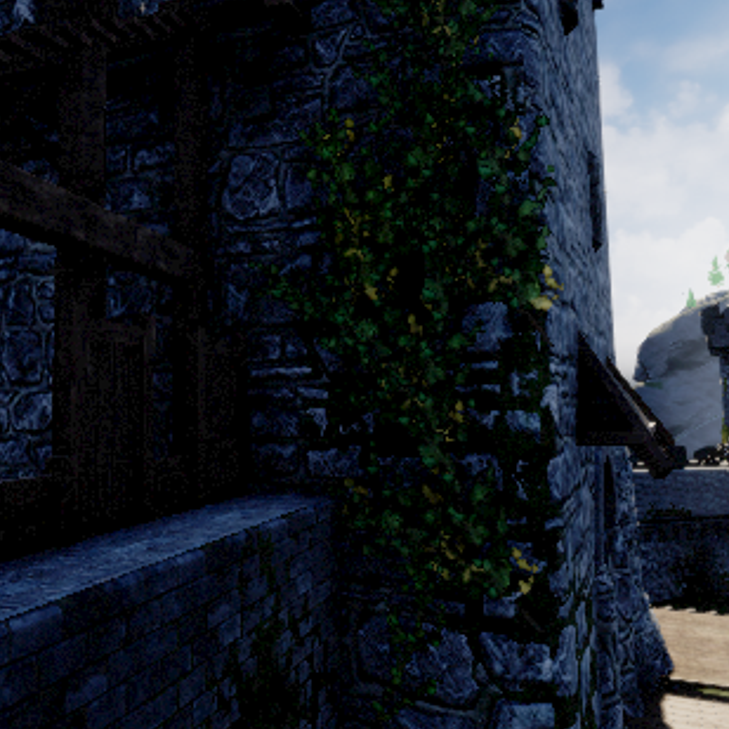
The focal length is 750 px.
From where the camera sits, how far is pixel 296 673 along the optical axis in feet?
21.9

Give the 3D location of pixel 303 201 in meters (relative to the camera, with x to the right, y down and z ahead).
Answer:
(-0.72, -1.83, 8.26)

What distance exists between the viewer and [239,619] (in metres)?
5.61

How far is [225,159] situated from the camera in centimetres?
864

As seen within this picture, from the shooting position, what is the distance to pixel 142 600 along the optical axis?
436 centimetres

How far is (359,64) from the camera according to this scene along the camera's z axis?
318 inches

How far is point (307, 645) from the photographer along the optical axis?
6971 mm

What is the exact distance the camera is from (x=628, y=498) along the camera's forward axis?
15.1m

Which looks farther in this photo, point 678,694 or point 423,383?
point 678,694

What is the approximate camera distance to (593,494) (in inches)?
416

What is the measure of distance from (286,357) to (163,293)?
1852mm

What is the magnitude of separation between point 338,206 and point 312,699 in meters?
4.77

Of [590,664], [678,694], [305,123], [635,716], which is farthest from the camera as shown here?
[678,694]

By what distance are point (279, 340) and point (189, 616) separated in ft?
12.8

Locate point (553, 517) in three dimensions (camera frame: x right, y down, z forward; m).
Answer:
(1.71, 1.41, 7.51)

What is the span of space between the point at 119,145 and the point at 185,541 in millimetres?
5949

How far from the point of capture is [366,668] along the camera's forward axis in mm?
7826

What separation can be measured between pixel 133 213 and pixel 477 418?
491 cm

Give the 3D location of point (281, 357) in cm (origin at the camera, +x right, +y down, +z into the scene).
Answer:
(-96, -10, 828)

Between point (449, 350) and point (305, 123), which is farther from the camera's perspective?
point (305, 123)

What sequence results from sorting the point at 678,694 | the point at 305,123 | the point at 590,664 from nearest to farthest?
the point at 305,123 → the point at 590,664 → the point at 678,694

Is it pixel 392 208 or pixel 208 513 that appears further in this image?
pixel 392 208

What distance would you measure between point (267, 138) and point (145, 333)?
3.41 m
